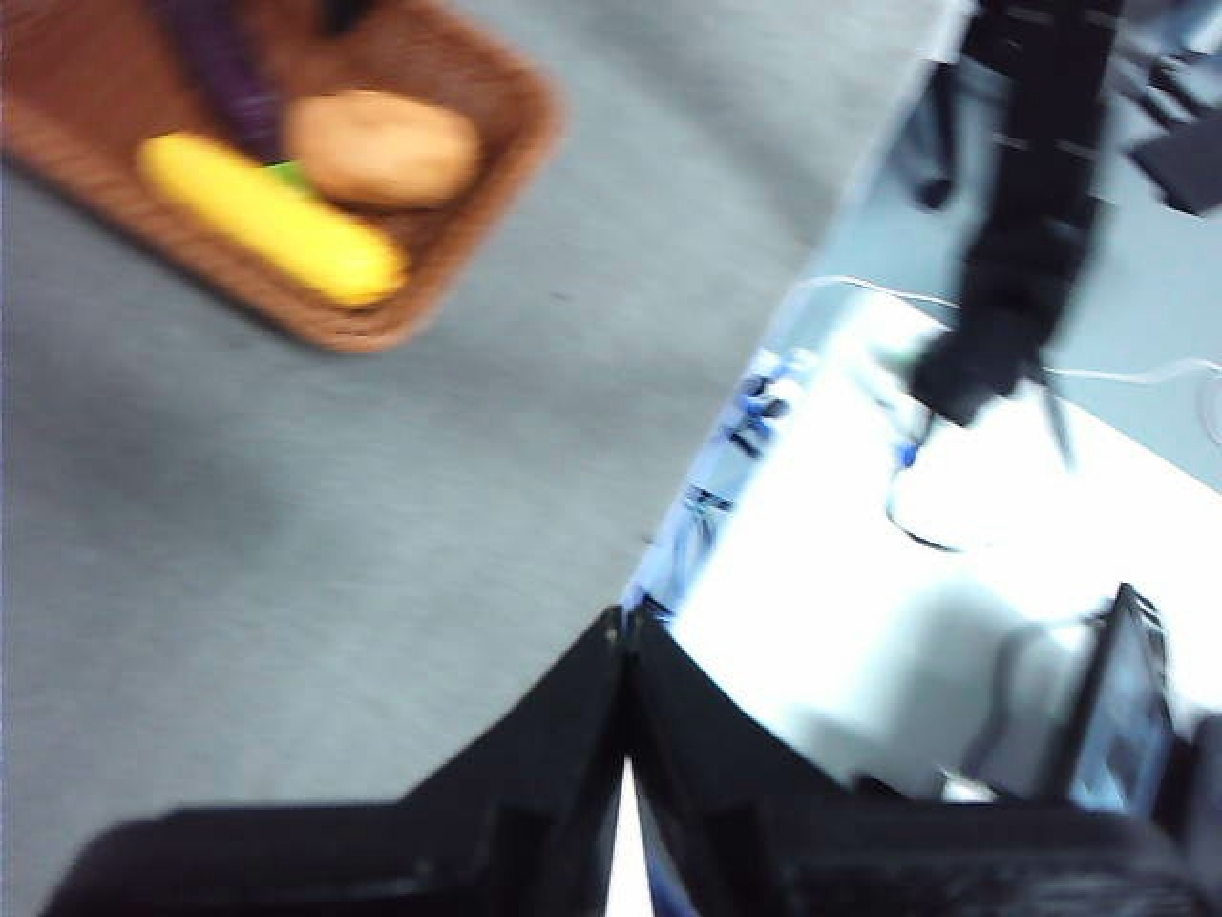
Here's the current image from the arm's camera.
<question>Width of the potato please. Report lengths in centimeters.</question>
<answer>6.8</answer>
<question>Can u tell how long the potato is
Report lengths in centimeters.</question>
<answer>11.1</answer>
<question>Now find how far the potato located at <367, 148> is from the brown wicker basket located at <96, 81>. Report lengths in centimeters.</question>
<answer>16.1</answer>
